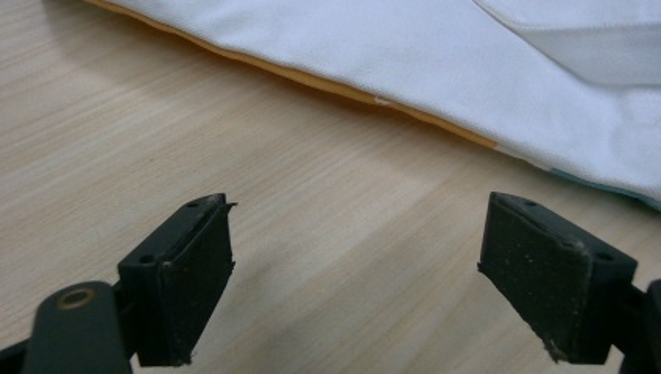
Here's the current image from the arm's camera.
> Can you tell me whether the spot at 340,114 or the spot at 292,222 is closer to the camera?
the spot at 292,222
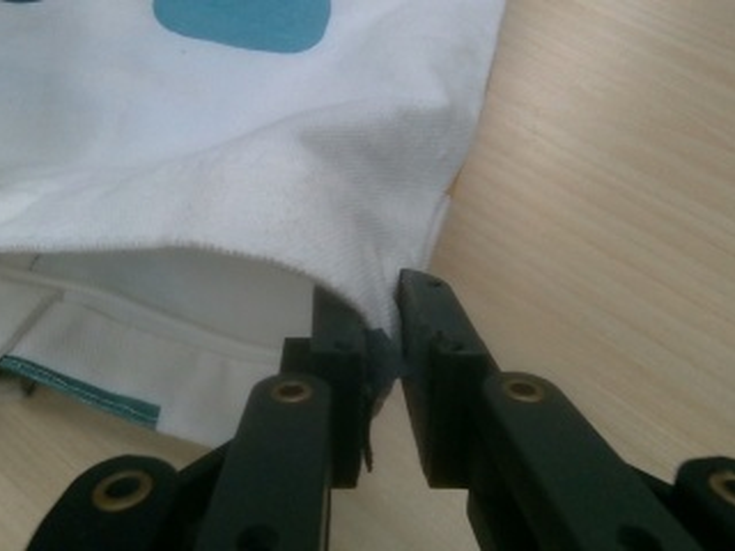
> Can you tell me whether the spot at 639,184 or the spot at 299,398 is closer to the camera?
the spot at 299,398
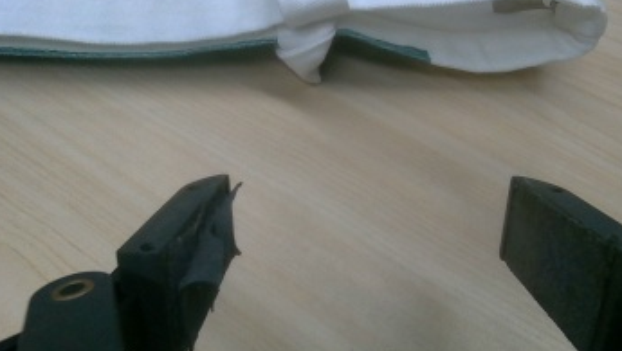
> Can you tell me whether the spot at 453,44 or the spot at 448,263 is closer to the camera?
the spot at 448,263
